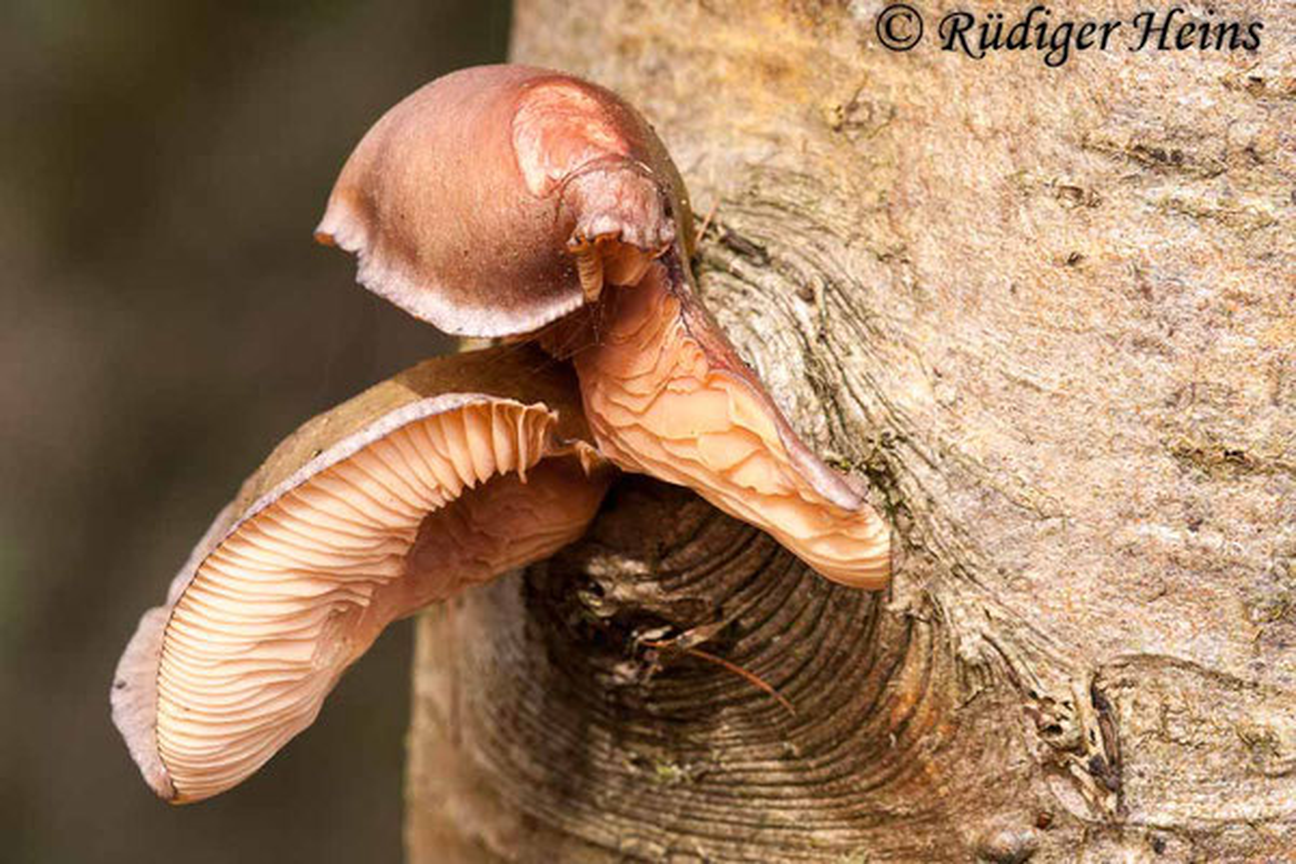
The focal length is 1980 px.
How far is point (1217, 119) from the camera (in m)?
0.165
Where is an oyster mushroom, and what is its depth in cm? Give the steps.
Location: (590, 288)
Opposite edges: (396, 106), (884, 582)
Span in pixels = √((884 - 396)² + (582 - 106)²) = 682 px
Real span ≈ 5.8 cm
Depth = focal length × real span / span in pixels = 1980 × 5.8 / 682 = 16.8 cm
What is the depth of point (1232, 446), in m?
0.166
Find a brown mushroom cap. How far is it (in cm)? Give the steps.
Location: (351, 554)
Opposite edges: (126, 739), (567, 372)
Span in pixels = √((567 - 126)² + (739 - 372)²) = 574 px
Real span ≈ 5.0 cm
Depth = focal length × real span / span in pixels = 1980 × 5.0 / 574 = 17.2 cm
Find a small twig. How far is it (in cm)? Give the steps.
Location: (726, 668)
Opposite edges: (644, 640), (795, 709)
Span in pixels = √((795 - 644)² + (709 - 640)²) = 166 px
Real span ≈ 1.6 cm
Depth = focal length × real span / span in pixels = 1980 × 1.6 / 166 = 19.1 cm
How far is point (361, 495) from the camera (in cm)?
16.7
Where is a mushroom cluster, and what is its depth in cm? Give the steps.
Location: (476, 422)
Opposite edges: (139, 765), (683, 189)
Span in pixels = √((683 - 139)² + (765 - 189)²) = 792 px
Real span ≈ 6.8 cm
Depth = focal length × real span / span in pixels = 1980 × 6.8 / 792 = 17.0 cm
